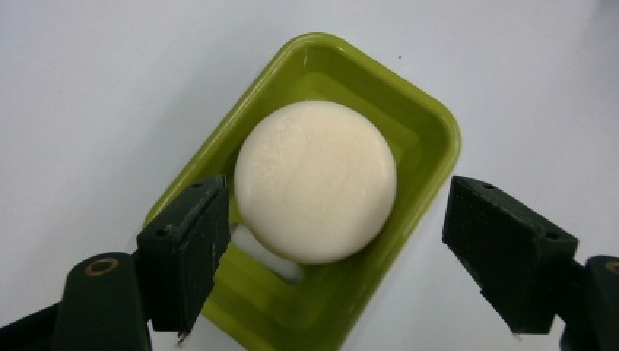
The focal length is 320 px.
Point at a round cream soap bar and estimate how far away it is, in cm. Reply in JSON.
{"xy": [314, 171], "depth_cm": 12.0}
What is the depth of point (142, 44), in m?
0.184
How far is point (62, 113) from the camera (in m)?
0.174
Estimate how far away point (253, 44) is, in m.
0.186
